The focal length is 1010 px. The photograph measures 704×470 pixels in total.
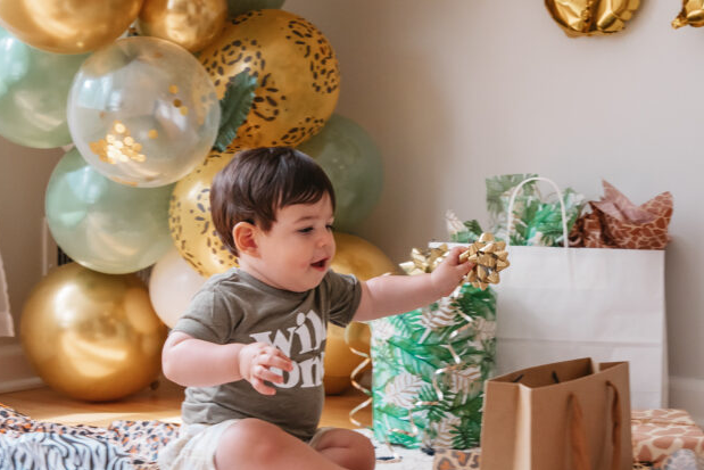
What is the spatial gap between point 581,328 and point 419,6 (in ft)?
3.44

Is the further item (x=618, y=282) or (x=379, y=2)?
(x=379, y=2)

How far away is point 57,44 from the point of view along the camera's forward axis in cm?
203

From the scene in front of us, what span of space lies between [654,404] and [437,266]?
62 cm

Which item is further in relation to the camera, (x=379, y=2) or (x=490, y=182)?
(x=379, y=2)

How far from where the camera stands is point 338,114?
2676mm

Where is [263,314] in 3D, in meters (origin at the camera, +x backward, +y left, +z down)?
(-1.60, 0.14, 0.12)

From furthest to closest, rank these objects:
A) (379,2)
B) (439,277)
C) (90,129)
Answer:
1. (379,2)
2. (90,129)
3. (439,277)

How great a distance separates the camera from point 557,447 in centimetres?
128

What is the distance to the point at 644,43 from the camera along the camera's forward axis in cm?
228

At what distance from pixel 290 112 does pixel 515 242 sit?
57cm

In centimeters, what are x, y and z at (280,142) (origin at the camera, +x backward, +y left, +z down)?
(-232, 16, -21)

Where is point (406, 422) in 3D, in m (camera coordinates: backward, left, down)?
(-1.99, -0.11, 0.37)

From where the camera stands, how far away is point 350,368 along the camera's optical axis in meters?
2.40

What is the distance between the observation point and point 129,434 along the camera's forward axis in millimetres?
1961

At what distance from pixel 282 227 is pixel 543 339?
77 cm

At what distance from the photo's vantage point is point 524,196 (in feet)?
7.13

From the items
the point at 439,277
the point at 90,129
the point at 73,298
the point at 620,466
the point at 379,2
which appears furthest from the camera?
the point at 379,2

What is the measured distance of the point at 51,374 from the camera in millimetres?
2416

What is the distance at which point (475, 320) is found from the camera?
199cm

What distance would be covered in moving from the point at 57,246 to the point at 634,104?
1.55m

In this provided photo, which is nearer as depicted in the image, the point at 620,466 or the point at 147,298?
the point at 620,466

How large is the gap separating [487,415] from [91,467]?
67cm
